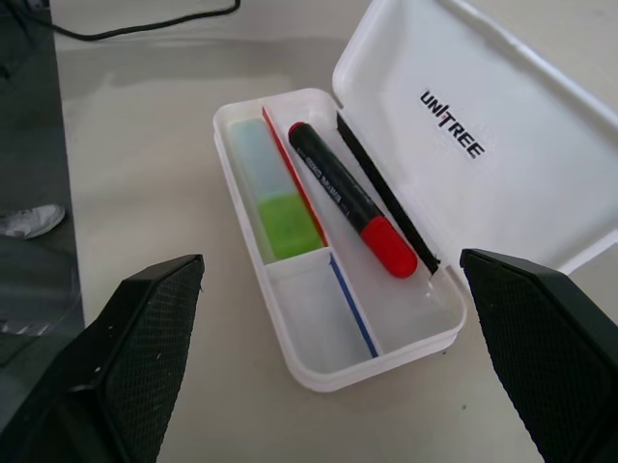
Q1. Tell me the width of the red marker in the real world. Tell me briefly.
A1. About 17 mm, judging by the image.

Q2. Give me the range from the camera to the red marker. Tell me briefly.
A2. Approximately 223 mm.

